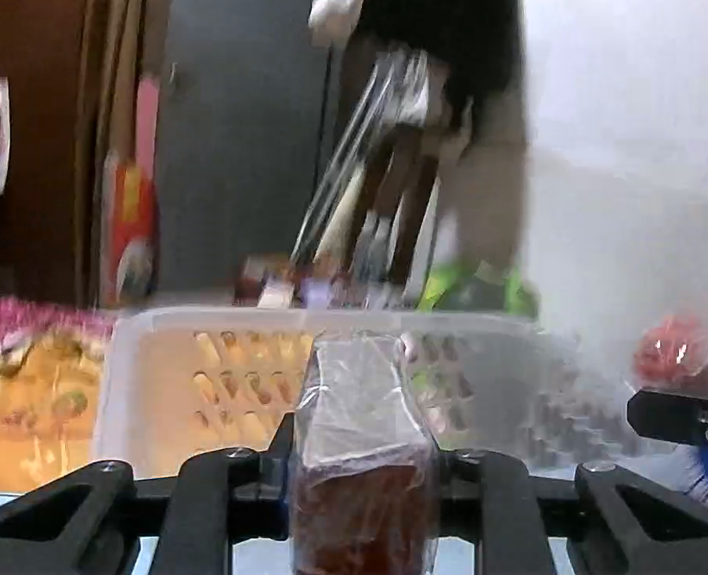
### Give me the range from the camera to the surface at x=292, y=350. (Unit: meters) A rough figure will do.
0.4 meters

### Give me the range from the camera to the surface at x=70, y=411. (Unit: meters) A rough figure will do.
0.8 meters

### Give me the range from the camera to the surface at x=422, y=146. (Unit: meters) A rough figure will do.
1.6 meters

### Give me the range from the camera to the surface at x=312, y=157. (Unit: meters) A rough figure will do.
2.7 meters

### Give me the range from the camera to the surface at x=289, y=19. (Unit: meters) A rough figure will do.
2.5 meters

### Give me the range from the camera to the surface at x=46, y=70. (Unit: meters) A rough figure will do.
1.9 meters

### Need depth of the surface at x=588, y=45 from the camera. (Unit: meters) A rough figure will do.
1.0 meters

